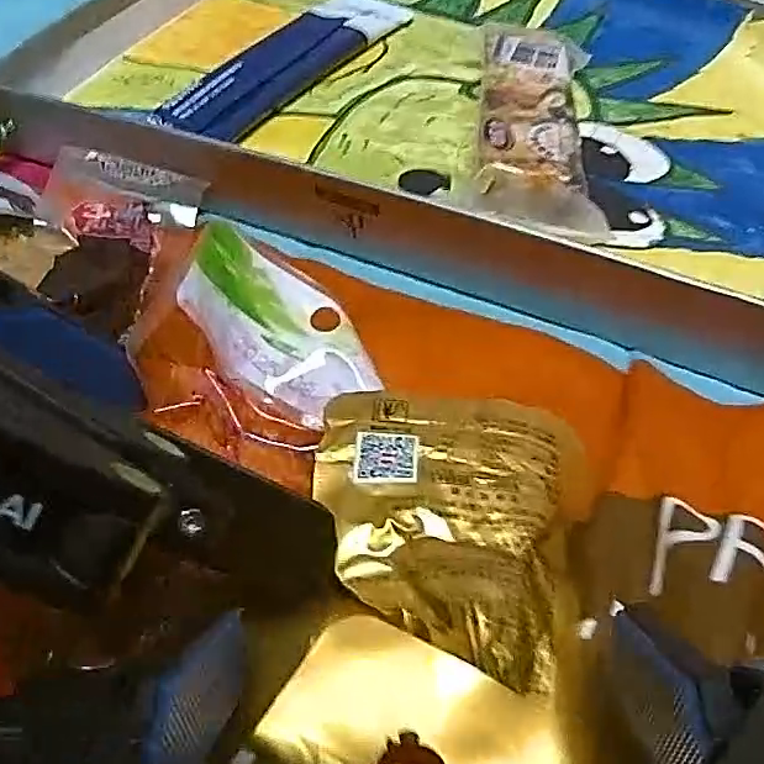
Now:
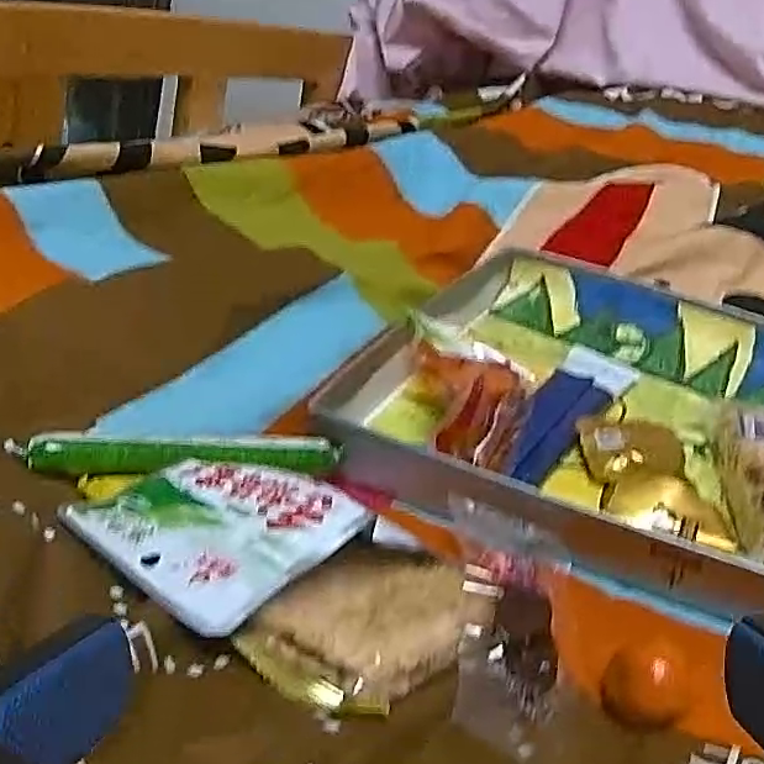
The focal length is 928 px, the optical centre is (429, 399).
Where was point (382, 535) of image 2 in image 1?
out of view
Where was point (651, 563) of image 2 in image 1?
[320, 206]
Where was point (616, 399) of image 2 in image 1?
[375, 40]
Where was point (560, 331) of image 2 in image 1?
out of view
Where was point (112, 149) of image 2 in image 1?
out of view
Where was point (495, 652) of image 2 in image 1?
hidden
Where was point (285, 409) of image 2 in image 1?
out of view
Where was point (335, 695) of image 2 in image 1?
out of view
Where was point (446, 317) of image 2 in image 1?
out of view
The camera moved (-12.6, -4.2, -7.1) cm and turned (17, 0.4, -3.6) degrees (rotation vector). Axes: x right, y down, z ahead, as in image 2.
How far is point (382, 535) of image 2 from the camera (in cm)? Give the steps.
In image 1: out of view, so can't triangulate
Depth by eye ≈ 31.7 cm
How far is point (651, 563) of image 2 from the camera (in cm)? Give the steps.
In image 1: (320, 206)
Lens distortion: small
Corrected for the turn = (320, 206) rotated by (-17, -0.4, 3.6) degrees = (319, 478)
Parallax in x = 319 − 651 = -332 px
Pixels from centre = 319 − 429 = -110 px
Depth = (focal length × move right − pixels from centre × move ahead) ÷ parallax = (928 × (-12.6) − (-110) × (-7.1)) ÷ (-332) = (-11692.8 − 781) ÷ (-332) = -12473.8 ÷ (-332) = 37.6 cm
